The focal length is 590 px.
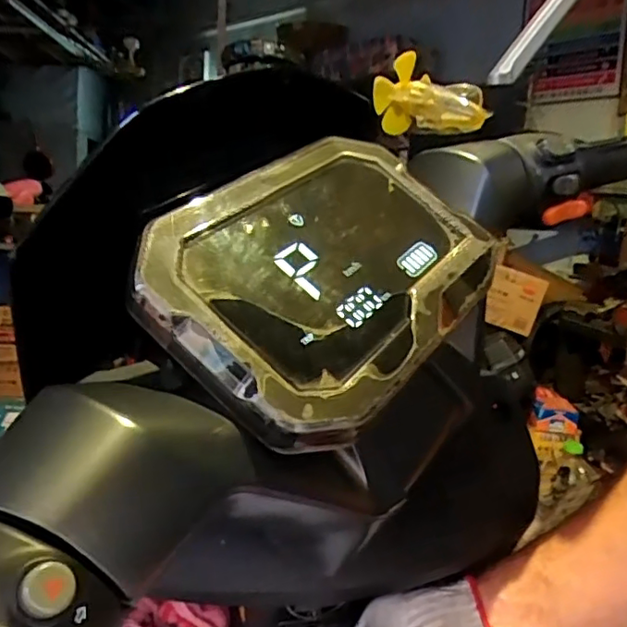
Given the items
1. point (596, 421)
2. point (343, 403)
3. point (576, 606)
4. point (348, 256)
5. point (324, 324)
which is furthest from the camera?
point (596, 421)

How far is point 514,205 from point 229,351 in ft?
0.749

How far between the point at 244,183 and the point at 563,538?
0.285 meters

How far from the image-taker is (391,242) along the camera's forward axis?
0.278 metres

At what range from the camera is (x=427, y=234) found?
0.950 ft

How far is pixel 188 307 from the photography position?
20.8cm

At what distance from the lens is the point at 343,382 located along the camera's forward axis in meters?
0.215

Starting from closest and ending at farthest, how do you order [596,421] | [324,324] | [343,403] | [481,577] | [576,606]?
[343,403] → [324,324] → [576,606] → [481,577] → [596,421]

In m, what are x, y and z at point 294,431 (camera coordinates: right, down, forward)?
(-0.006, 0.040, 0.198)

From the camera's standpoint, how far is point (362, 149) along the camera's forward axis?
30.7 centimetres

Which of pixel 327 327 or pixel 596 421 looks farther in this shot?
pixel 596 421

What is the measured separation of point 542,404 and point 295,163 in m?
2.652

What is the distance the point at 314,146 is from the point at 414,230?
6.7 cm

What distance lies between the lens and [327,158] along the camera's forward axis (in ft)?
0.974

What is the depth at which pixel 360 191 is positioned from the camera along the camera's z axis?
291 mm

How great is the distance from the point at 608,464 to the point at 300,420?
275.4cm

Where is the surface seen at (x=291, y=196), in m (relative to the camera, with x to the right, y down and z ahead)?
(-0.010, -0.054, 0.269)

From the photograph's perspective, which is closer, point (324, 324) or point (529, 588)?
point (324, 324)

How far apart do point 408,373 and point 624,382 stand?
2674 millimetres

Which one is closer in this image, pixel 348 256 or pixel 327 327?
pixel 327 327

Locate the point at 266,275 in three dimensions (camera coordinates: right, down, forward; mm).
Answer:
(-19, -15, 234)

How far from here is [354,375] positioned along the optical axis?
0.715 ft

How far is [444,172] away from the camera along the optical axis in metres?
0.366
